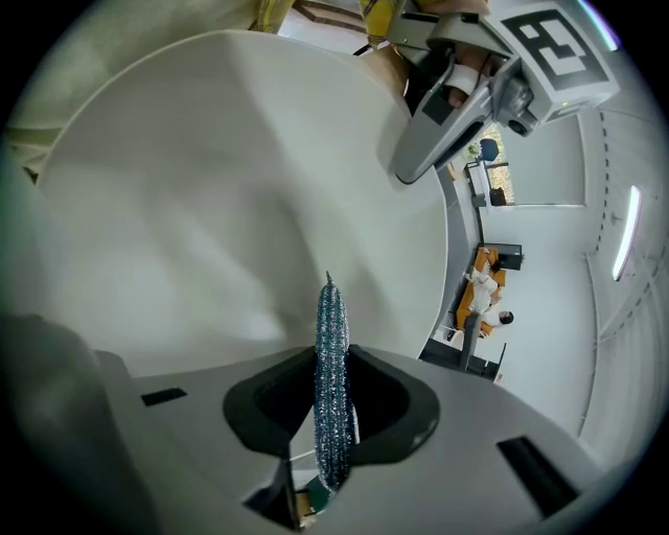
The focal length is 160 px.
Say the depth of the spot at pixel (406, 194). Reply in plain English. About 14.9 cm.
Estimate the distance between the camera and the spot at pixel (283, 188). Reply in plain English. I'd estimate 13.4 cm.
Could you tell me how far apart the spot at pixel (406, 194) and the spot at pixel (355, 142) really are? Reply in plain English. Close to 7.2 cm.
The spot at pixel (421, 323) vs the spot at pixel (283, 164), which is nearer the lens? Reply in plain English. I'd say the spot at pixel (283, 164).
